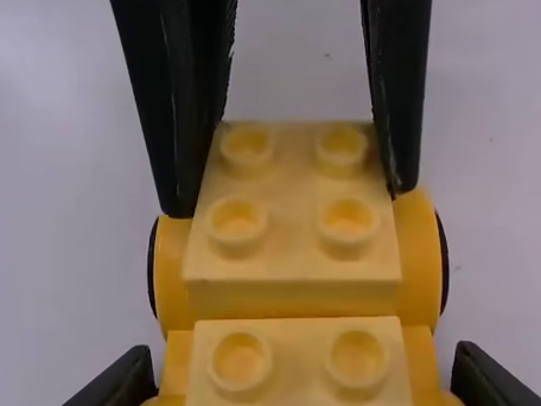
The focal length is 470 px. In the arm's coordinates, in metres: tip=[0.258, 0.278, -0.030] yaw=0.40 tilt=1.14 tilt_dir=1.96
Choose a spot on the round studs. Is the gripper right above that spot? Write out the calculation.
Round studs: pixel (348, 220)
Spot straight below the gripper: (306, 372)
Error right in the image ≈ 0.006 m
Error up in the image ≈ 0.013 m
Image right, in the arm's axes = (cos(yaw), sin(yaw)) = (cos(0.40), sin(0.40)) = (0.921, 0.389)
Image up, in the arm's axes = (-sin(yaw), cos(yaw)) = (-0.389, 0.921)
Move = error right × image right + error up × image up = 0.006 × (0.921, 0.389) + 0.013 × (-0.389, 0.921) = (0.000, 0.014) m
New position = tip + move = (0.258, 0.278) + (0.000, 0.014) = (0.258, 0.292) m
Distance to move = √(0.000² + 0.014²) = 0.014 m
Lined up (within 0.02 m)? 0.014 < 0.02, so yes
